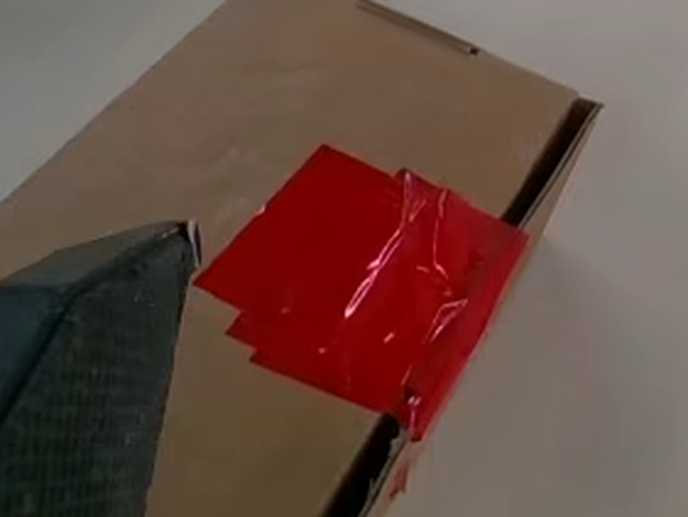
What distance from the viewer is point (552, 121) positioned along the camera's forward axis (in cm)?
21.7

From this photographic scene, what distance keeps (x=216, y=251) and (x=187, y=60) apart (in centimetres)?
5.5

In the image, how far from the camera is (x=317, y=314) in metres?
0.183

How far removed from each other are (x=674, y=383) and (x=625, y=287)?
0.030 m

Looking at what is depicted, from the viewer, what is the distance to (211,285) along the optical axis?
188 mm

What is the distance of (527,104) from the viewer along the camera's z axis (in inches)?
8.67

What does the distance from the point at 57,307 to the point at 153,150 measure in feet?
0.445

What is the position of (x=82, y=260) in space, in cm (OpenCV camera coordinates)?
(-2.3, 0.0, 8.9)

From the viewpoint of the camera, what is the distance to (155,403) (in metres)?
0.099

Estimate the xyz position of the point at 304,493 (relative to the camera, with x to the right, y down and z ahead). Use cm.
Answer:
(-0.6, 3.7, 16.2)

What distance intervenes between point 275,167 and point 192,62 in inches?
1.47

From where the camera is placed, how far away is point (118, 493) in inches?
3.45

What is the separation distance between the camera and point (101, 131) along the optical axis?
0.211 m

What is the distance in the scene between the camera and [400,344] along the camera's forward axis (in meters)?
0.180

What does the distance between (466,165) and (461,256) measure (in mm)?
26

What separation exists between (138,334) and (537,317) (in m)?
0.175

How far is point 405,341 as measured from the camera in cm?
18.0

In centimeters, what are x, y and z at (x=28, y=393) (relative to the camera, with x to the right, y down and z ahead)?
(-2.1, 0.9, 7.1)
